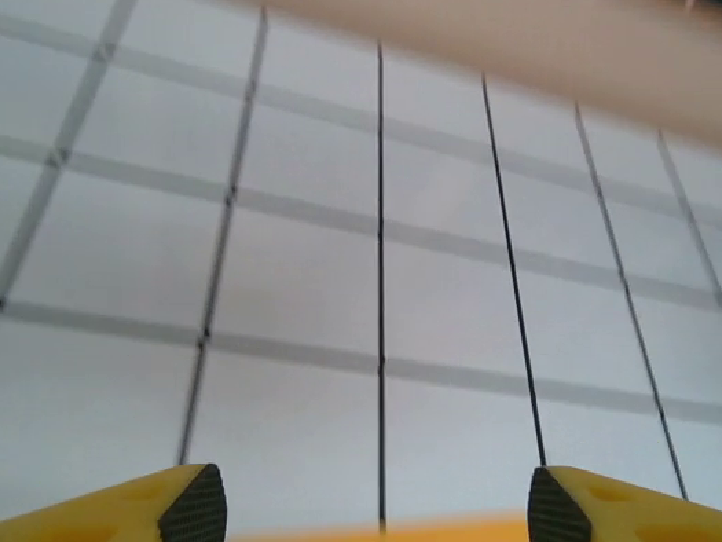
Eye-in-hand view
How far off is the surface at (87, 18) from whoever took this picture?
386 millimeters
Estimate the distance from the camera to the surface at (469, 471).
292 millimeters
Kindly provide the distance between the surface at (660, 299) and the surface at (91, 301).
397 millimeters
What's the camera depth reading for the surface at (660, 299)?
417 millimeters
